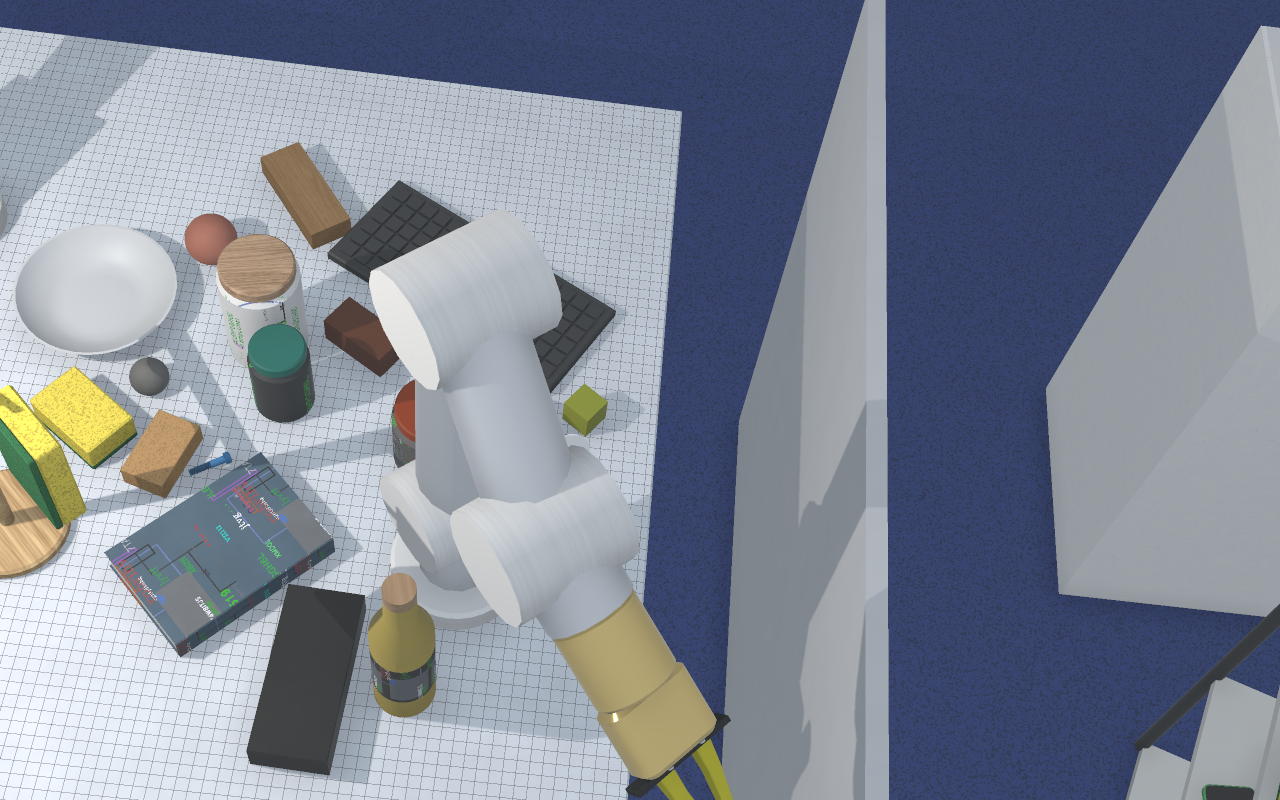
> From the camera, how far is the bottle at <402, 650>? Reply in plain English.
1.47 metres from the camera.
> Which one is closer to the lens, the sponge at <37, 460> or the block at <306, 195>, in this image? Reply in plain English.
The sponge is closer.
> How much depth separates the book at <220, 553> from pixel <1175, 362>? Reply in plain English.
0.55 metres.
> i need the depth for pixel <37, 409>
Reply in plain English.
Roughly 1.69 metres from the viewpoint.
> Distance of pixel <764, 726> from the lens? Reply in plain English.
Somewhere near 1.99 metres.
